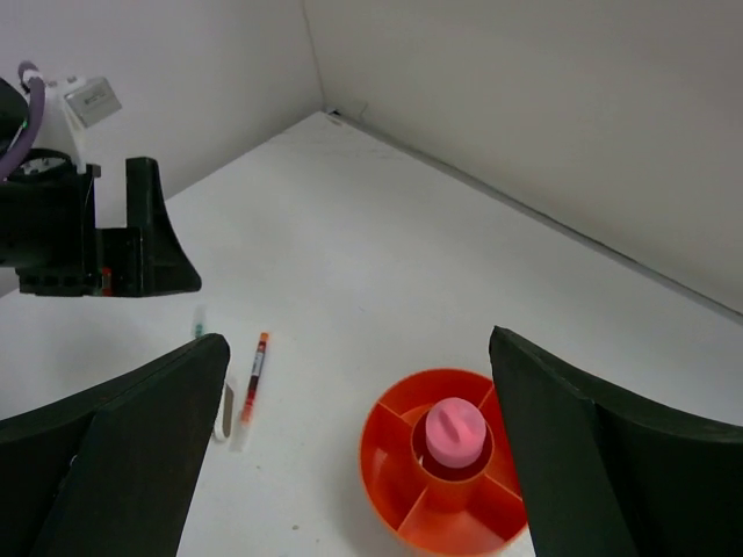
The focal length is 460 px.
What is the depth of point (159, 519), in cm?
10.3
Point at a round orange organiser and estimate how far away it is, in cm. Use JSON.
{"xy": [437, 461], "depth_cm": 32.7}
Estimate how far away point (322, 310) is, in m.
0.574
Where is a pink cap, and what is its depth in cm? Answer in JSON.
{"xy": [455, 422], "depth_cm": 31.0}
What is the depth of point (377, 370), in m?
0.516
